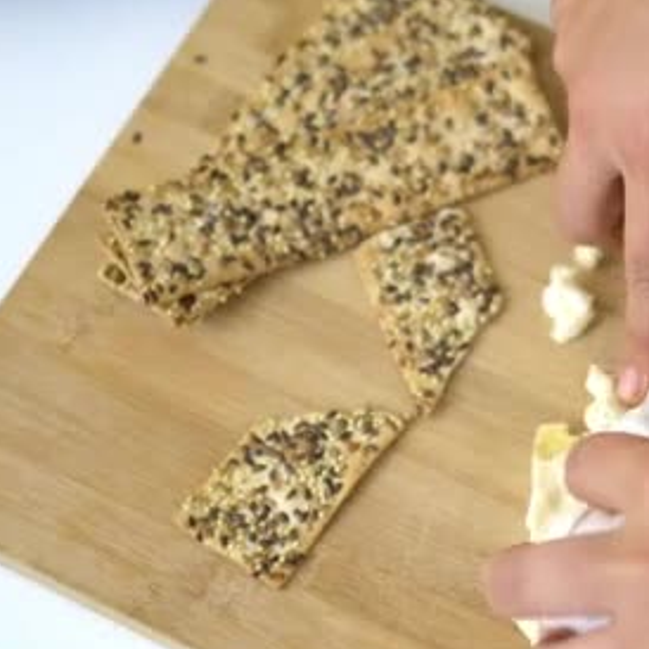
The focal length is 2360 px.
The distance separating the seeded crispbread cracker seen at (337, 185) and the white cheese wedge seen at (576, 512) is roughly 0.143 metres.
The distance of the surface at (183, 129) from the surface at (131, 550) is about 0.143 metres.
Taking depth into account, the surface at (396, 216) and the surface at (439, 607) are 0.129 metres apart.
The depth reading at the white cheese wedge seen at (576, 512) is 0.651 metres.
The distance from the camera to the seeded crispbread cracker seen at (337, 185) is 0.726 metres.
